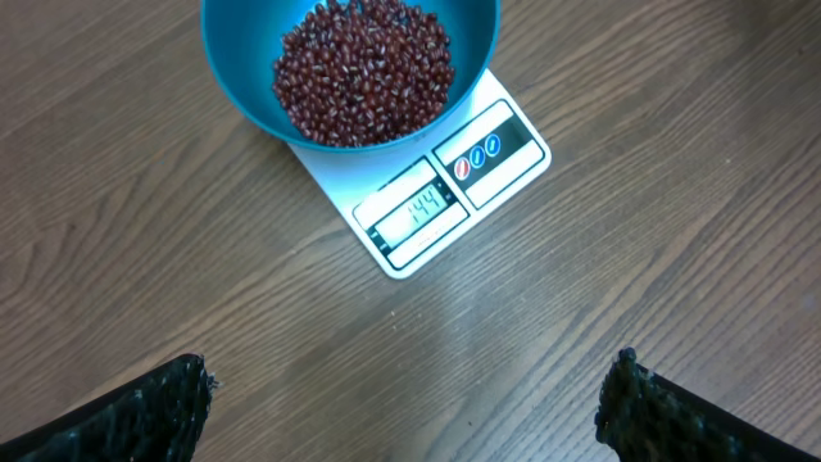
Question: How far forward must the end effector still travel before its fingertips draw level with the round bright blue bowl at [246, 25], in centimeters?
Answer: 22.4 centimeters

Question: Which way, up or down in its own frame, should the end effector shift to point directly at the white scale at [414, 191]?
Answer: down

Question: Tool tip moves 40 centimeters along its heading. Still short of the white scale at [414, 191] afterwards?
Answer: nope

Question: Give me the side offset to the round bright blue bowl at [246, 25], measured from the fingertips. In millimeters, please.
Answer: 105 millimeters left

